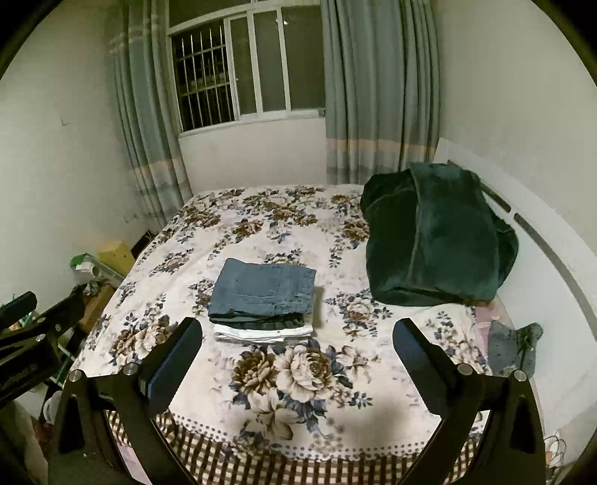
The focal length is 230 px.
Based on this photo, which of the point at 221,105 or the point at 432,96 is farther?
the point at 221,105

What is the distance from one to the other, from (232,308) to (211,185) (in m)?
1.65

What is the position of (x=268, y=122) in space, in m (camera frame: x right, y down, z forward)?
(-0.233, -1.006, 1.584)

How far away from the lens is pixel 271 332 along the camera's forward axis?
0.66 metres

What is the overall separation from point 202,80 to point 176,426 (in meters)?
2.44

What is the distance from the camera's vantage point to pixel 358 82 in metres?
1.27

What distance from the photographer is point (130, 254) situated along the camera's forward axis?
60.42 inches

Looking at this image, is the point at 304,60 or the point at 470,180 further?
the point at 304,60

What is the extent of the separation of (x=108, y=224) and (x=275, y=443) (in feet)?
6.87

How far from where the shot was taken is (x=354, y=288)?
34.51 inches

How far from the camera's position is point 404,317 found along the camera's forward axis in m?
0.76

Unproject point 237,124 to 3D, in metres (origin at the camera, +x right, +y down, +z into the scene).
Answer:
(-0.491, -1.025, 1.607)

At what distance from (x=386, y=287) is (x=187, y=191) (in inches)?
74.47

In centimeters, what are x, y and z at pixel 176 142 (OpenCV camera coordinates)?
(-107.9, -96.8, 165.9)

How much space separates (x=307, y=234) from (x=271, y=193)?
56.2 cm

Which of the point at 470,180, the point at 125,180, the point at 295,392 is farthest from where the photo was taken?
the point at 125,180

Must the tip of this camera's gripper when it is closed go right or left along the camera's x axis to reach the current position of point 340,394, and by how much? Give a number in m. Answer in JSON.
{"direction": "right", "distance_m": 0.118}

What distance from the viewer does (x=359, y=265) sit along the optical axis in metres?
0.98

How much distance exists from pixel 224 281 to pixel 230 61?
1.87 m

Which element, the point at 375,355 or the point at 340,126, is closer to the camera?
the point at 375,355

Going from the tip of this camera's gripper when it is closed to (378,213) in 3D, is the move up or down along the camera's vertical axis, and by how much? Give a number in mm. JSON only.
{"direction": "up", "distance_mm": 202}

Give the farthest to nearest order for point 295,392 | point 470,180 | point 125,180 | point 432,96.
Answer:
point 125,180 → point 432,96 → point 470,180 → point 295,392

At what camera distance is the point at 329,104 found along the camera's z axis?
4.574 feet

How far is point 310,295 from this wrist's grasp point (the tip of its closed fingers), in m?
0.53

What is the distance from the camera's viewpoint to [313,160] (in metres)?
1.73

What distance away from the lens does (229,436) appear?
0.45m

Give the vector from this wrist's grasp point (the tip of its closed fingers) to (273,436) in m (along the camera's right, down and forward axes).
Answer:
(-0.067, 0.453, 0.330)
